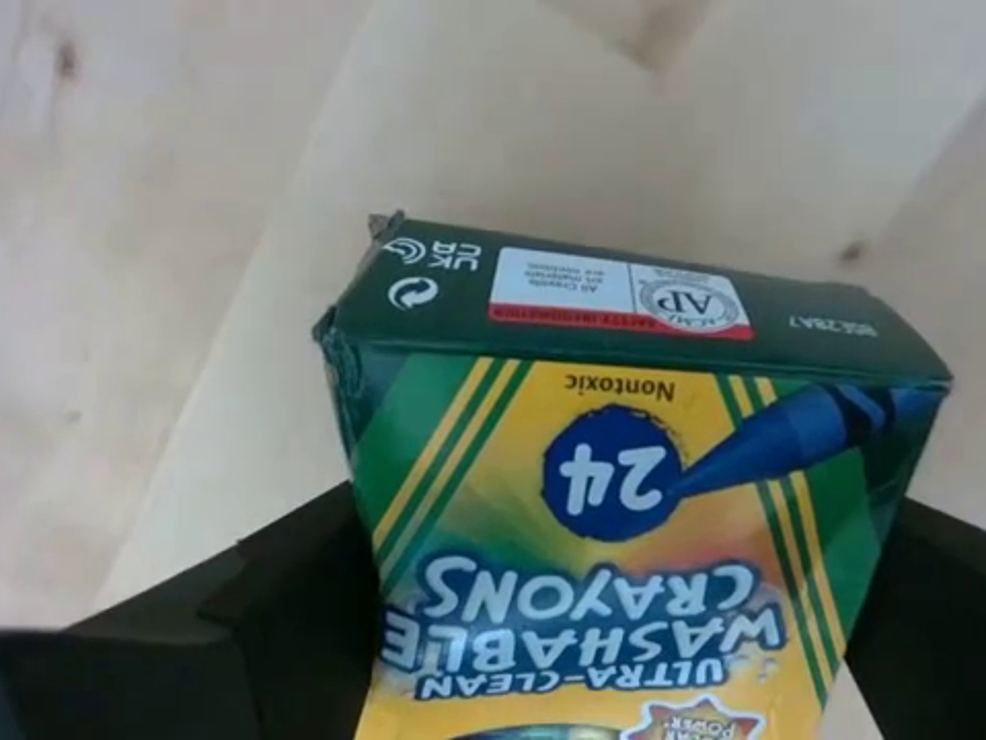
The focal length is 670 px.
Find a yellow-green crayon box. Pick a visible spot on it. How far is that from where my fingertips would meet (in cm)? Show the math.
Where the fingertips would meet: at (603, 492), depth ~ 11.0 cm
Yellow-green crayon box: at (633, 422), depth ~ 7.0 cm
Ahead = object depth - fingertip depth = 7.0 - 11.0 = -4.0 cm
Right of the fingertips ~ 0.0 cm
Down from the fingertips ~ -1.4 cm
Total distance = sqrt(ahead**2 + right**2 + down**2) = sqrt((-4.0)**2 + 0.0**2 + (-1.4)**2) = 4.2 cm
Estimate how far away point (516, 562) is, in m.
0.077
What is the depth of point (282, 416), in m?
0.128
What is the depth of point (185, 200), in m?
0.115
